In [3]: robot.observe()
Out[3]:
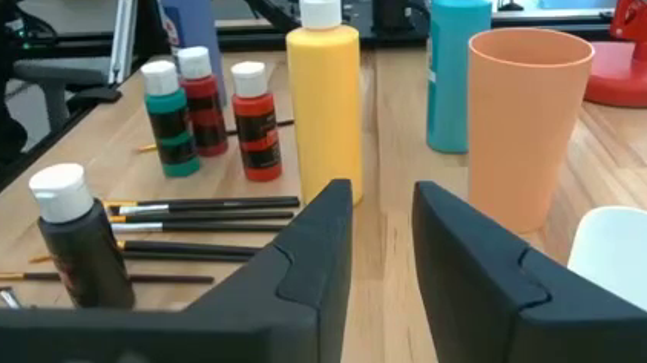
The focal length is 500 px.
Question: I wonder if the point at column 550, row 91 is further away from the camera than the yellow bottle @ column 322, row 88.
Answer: No

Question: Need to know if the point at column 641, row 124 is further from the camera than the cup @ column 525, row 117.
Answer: Yes

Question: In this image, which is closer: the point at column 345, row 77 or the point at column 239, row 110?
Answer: The point at column 345, row 77

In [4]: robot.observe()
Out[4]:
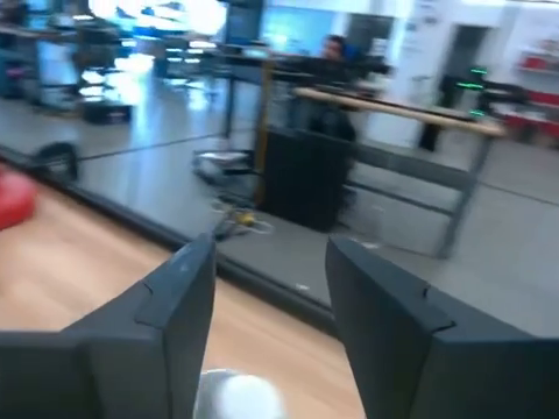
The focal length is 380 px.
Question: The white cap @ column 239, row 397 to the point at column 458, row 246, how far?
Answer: 110.2 in

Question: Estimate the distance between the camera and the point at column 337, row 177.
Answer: 94.0 in

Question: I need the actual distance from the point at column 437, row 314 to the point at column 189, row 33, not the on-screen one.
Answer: 210.0 in

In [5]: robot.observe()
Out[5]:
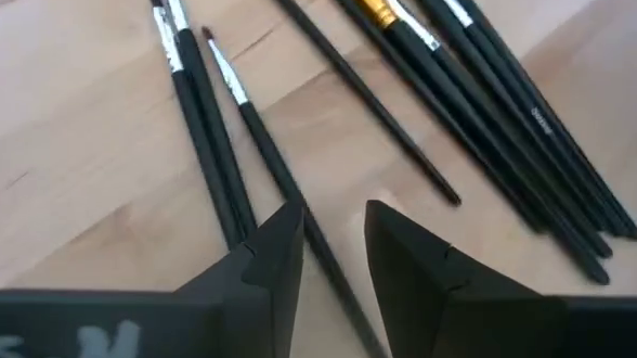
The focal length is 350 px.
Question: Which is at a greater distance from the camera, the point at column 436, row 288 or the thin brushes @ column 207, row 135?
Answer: The thin brushes @ column 207, row 135

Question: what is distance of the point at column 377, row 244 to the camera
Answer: 3.7 in

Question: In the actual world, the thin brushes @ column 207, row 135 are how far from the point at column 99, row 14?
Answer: 2.7 in

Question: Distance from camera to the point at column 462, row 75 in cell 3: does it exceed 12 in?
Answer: Yes

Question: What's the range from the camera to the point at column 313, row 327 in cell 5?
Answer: 4.6 in

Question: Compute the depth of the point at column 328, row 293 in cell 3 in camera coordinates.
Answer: 2.8 in

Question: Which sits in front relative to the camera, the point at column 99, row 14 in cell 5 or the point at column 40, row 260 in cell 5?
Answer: The point at column 40, row 260 in cell 5

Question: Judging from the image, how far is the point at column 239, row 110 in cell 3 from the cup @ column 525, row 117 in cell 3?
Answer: 8.5 in

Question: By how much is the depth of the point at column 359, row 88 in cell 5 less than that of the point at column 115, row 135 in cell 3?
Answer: 15.2 in

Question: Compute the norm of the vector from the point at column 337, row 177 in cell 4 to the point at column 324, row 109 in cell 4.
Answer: 23.8 in

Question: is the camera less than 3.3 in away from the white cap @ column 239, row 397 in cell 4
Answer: No

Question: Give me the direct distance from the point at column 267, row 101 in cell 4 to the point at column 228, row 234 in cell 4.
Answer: 38.4 in

